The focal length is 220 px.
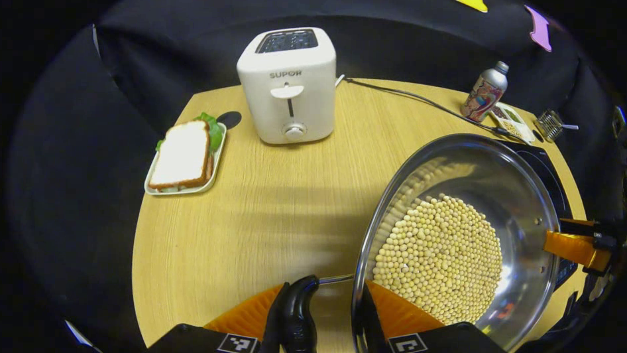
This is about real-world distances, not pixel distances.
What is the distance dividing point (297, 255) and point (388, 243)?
11.2 centimetres

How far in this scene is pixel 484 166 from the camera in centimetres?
16.7

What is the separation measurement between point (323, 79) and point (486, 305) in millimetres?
356

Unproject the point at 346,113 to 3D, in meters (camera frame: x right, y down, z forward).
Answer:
(0.059, -0.135, 0.377)

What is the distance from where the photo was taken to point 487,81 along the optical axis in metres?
0.280

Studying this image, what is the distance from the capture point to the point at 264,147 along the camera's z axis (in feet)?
1.094

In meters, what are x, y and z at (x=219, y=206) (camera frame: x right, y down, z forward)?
(-0.133, 0.045, 0.275)

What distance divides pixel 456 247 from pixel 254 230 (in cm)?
23.7

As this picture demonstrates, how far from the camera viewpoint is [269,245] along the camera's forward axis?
24.2 centimetres

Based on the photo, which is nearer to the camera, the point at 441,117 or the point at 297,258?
the point at 297,258

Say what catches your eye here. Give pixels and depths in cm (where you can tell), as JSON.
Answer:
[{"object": "wire rack", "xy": [550, 124]}, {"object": "pot", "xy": [462, 239], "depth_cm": 17.5}, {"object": "induction cooktop", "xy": [547, 168]}, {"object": "little tray", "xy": [511, 122]}]

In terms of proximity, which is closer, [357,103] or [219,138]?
[219,138]

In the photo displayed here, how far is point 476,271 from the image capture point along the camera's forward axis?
15.7cm

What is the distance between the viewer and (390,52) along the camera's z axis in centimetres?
39.9

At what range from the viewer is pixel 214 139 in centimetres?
31.7

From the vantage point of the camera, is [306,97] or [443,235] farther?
[306,97]

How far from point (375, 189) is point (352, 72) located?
34.5 cm

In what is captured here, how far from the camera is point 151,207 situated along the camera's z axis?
10.94 inches
